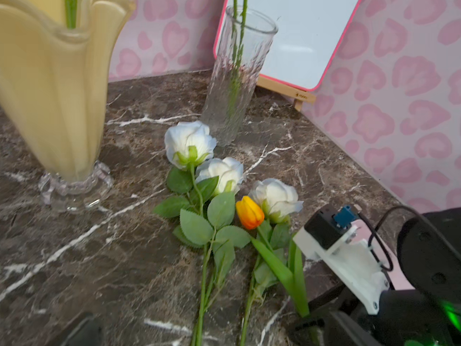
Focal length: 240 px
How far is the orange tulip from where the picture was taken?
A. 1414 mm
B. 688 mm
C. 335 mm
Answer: C
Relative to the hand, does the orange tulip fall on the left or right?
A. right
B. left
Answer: A
